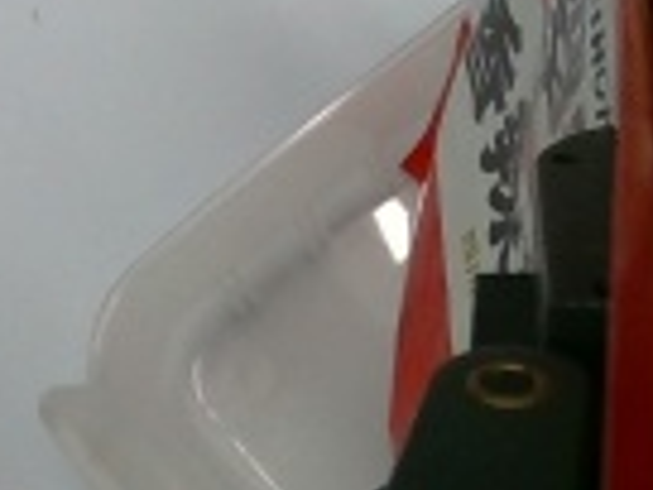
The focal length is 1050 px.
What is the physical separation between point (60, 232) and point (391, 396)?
0.338ft

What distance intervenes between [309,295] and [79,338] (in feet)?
0.195

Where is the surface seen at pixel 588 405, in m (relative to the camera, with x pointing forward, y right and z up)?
(0.072, 0.018, -0.011)

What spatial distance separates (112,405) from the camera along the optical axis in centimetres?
28.7

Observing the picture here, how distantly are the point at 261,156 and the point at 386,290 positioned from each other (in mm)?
52

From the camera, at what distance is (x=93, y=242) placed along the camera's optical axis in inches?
11.75

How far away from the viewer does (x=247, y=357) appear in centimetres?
28.9

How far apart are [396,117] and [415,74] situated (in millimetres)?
15

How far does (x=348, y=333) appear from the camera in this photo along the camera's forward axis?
11.36 inches

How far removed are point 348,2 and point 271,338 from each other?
0.102m

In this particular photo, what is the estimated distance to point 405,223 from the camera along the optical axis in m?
0.295

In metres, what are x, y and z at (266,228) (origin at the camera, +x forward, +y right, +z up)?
(0.297, -0.015, 0.005)

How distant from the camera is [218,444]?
28.4cm

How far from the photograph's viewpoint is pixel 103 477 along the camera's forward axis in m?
0.282

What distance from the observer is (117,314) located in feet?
0.959

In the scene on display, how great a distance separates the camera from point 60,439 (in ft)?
0.936

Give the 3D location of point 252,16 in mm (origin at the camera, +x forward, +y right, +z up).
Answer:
(313, -21, 67)
